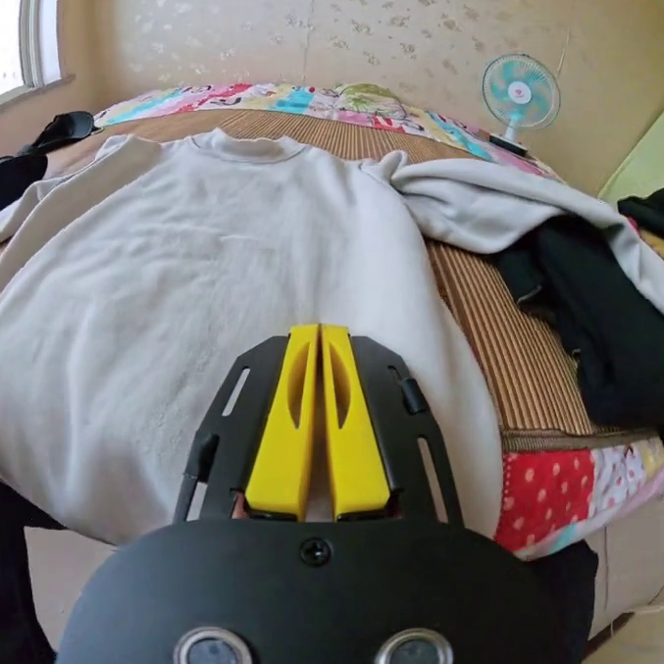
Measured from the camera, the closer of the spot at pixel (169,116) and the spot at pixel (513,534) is the spot at pixel (513,534).
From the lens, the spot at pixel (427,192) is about 258 mm away.
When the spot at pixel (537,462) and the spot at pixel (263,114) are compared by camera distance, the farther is the spot at pixel (263,114).
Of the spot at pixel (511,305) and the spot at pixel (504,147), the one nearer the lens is the spot at pixel (511,305).
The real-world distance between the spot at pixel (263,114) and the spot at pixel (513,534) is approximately 885 mm.
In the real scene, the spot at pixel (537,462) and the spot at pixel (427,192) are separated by 258 mm, point to point.
